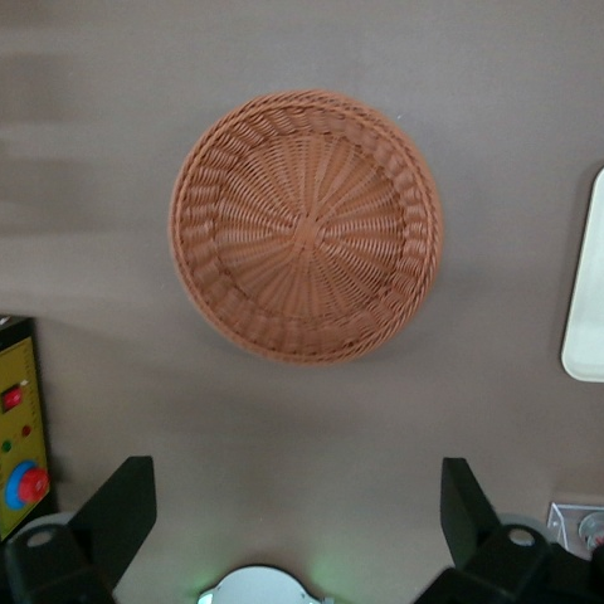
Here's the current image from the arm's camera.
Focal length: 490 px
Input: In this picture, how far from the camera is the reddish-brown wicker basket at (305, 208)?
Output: 21.8 inches
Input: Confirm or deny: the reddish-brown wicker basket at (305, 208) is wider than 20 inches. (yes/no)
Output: No
